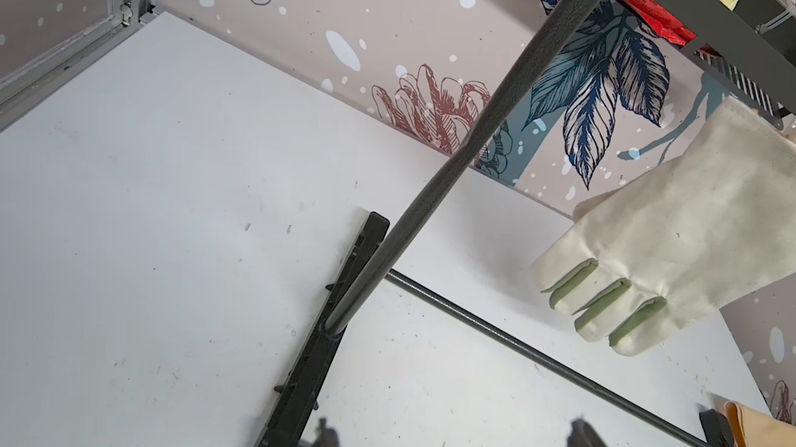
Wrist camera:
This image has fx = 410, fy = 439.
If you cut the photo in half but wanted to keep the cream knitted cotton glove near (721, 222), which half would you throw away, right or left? left
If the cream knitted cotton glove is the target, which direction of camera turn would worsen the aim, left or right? left
